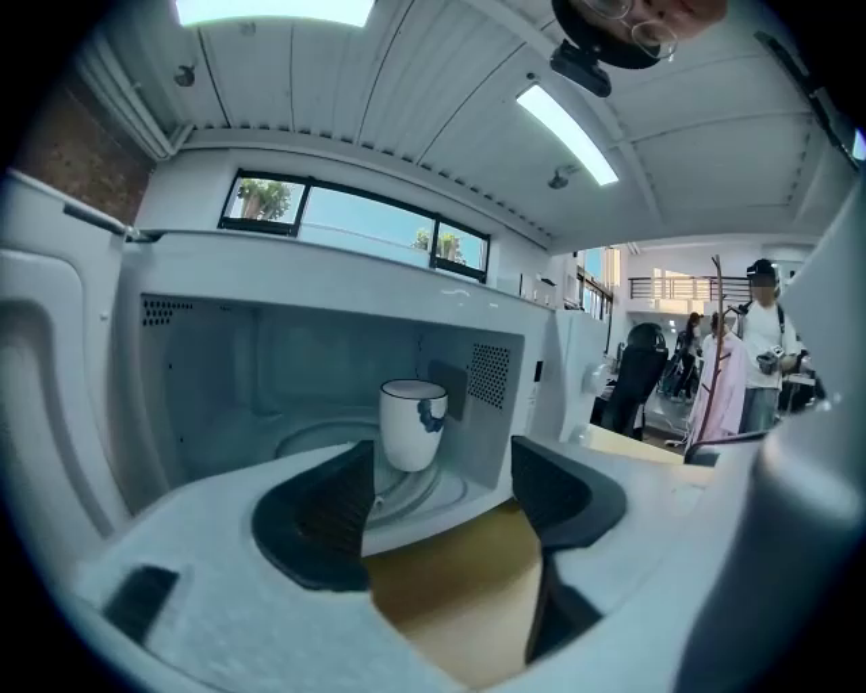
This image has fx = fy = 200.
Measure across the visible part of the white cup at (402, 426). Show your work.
True size ≈ 6.9 cm
Endpoints: (379, 426), (443, 426)
Apparent size = 443 − 379 = 64 px
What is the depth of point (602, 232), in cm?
229.2
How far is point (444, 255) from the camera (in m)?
2.660
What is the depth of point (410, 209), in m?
2.375
